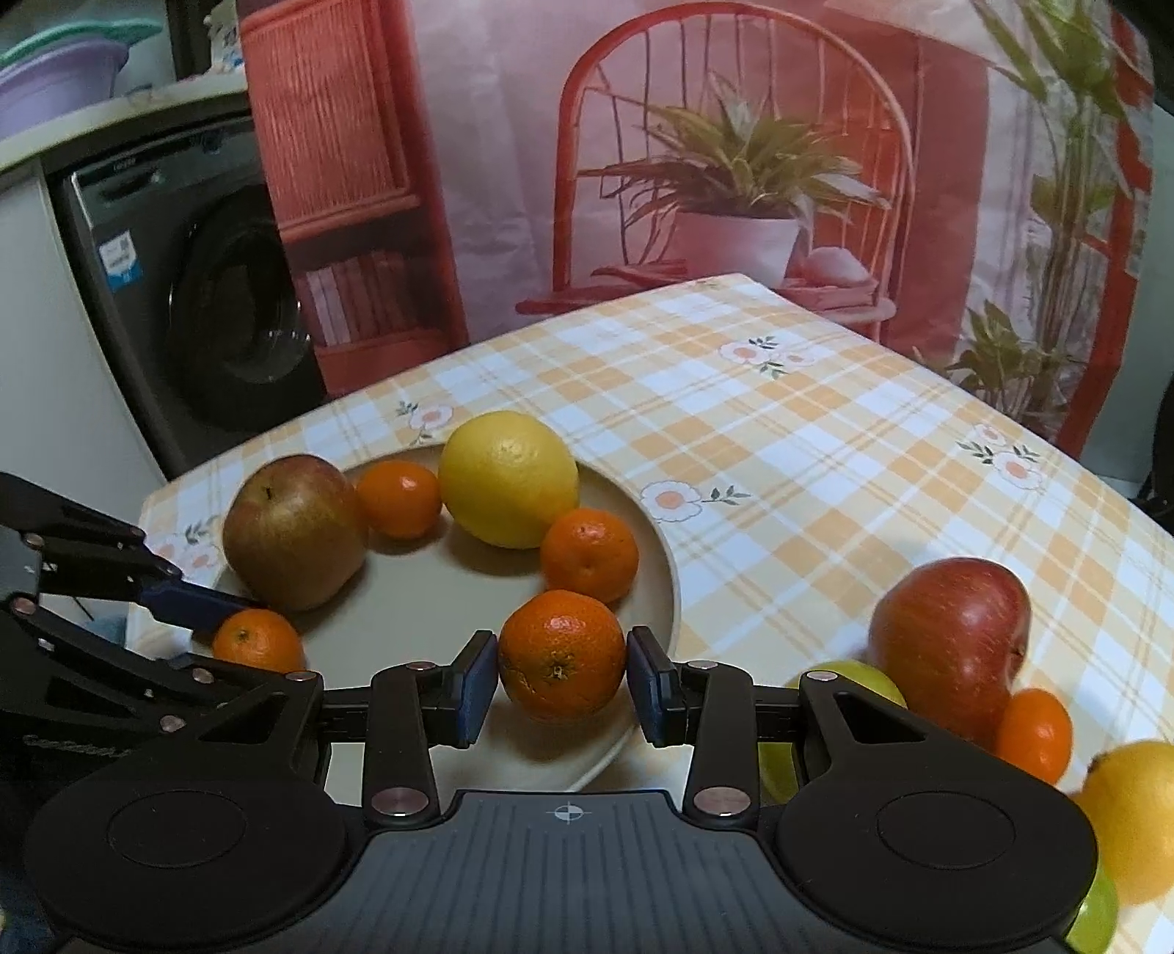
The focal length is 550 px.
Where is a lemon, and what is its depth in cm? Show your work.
Position in the image: (507, 475)
Edge pixels: (460, 525), (552, 430)
Apparent span = √((552 - 460)² + (525 - 430)²) = 132 px
True span ≈ 5.4 cm
Distance from the camera = focal length · true span / apparent span = 550 · 5.4 / 132 = 22.5 cm
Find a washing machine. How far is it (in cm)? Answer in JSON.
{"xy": [169, 230], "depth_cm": 61.7}
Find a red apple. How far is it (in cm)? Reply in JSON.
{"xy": [947, 634], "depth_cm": 12.9}
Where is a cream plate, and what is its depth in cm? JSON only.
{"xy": [417, 601], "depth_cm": 22.3}
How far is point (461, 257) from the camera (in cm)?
55.3
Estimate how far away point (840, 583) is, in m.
0.210
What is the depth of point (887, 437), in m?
0.284
